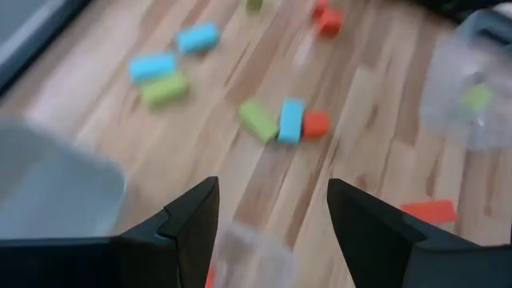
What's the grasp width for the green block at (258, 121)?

34 millimeters

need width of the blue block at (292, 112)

30 millimeters

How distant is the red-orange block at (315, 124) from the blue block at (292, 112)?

38 millimeters

